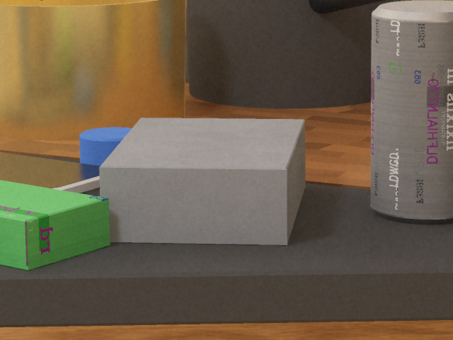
Query: I'm trying to tell which is farther from the camera, the point at x=58, y=168 or the point at x=269, y=117.
Result: The point at x=269, y=117
Query: Measure how far the box seen at x=206, y=181 and the point at x=269, y=117 are from each other. Answer in mm. No need to be exact.
Result: 384 millimetres
Query: What depth would a depth sensor at the camera report for the point at x=37, y=218? Answer in mm. No need to be exact.
Result: 993 millimetres
